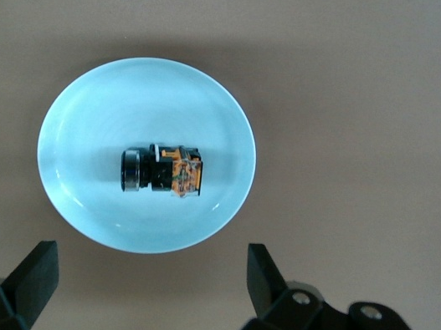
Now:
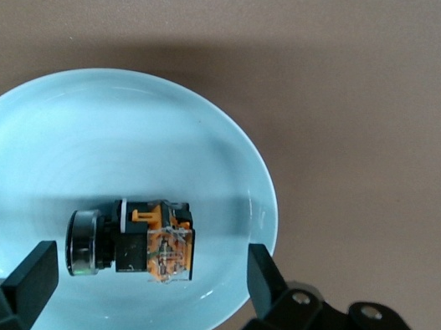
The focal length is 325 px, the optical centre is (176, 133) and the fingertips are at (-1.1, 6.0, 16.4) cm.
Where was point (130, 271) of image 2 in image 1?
[161, 189]
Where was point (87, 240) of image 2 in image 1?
[134, 168]
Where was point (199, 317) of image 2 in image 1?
[204, 224]
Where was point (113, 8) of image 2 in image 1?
[153, 18]
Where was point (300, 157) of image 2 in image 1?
[274, 123]
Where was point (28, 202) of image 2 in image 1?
[90, 145]
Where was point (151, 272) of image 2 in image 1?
[173, 189]
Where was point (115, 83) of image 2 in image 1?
[152, 67]
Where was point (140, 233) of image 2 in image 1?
[168, 162]
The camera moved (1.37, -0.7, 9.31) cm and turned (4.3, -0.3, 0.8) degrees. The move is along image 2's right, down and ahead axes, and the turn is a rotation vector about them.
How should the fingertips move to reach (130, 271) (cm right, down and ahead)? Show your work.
In image 1: (161, 189)
Lens distortion: small
Without the rotation = (161, 189) rotated by (-4.3, 0.3, -0.8) degrees = (163, 215)
Parallax in y = 215 - 271 = -56 px
Pixels from centre = 215 - 133 = 82 px
Depth = (focal length * move down - pixels from centre * move ahead) / parallax = (325 * (-0.7) - 82 * 9.31) / (-56) = (-227.5 - 763.42) / (-56) = -990.92 / (-56) = 17.7 cm
Right of the camera = (x - centre x) * depth / focal length = (130 - 176) * 17.7 / 325 = -2.5 cm
Down from the camera = (y - centre y) * depth / focal length = (271 - 133) * 17.7 / 325 = 7.5 cm
Offset = (right, down, depth) - fingertips = (-2.5, 7.5, 17.7) - (-1.1, 6.0, 16.4) = (-1.4, 1.5, 1.3) cm
Between the fingers? maybe
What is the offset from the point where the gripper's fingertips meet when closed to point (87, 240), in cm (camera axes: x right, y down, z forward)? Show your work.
In image 1: (134, 168)
Lens distortion: small
Without the rotation = (134, 168) rotated by (-4.3, 0.3, -0.8) degrees = (136, 193)
Parallax in x = 136 - 87 = 49 px
Pixels from centre = 136 - 176 = -40 px
Depth = (focal length * move right - pixels from centre * move ahead) / parallax = (325 * 1.37 - (-40) * 9.31) / 49 = (445.25 - (-372.4)) / 49 = 817.65 / 49 = 16.7 cm
Right of the camera = (x - centre x) * depth / focal length = (87 - 176) * 16.7 / 325 = -4.6 cm
Down from the camera = (y - centre y) * depth / focal length = (240 - 133) * 16.7 / 325 = 5.5 cm
Offset = (right, down, depth) - fingertips = (-4.6, 5.5, 16.7) - (-1.1, 6.0, 16.4) = (-3.5, -0.5, 0.3) cm
Between the fingers? maybe
